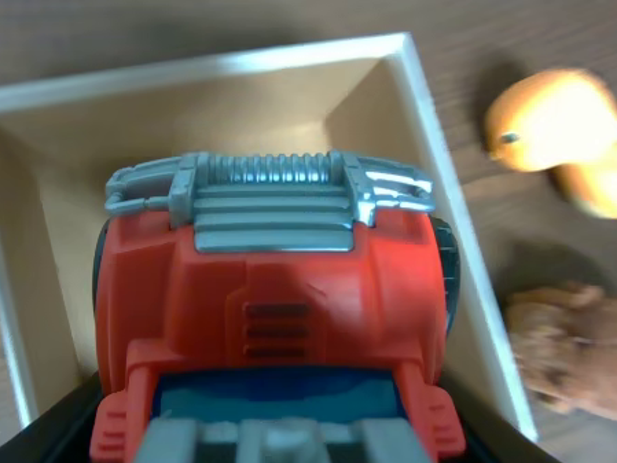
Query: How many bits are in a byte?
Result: Eight bits
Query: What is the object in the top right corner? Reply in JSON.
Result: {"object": "orange toy duck"}
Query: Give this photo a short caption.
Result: Red toy vehicle over a box
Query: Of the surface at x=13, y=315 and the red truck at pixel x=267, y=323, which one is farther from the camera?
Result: Of the red truck at pixel x=267, y=323 and the surface at x=13, y=315, the one sitting further away is the surface at x=13, y=315.
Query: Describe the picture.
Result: A red and grey toy vehicle is in front of an open pale box, with an orange toy and a blurry brown object to the right on a dark wooden surface.
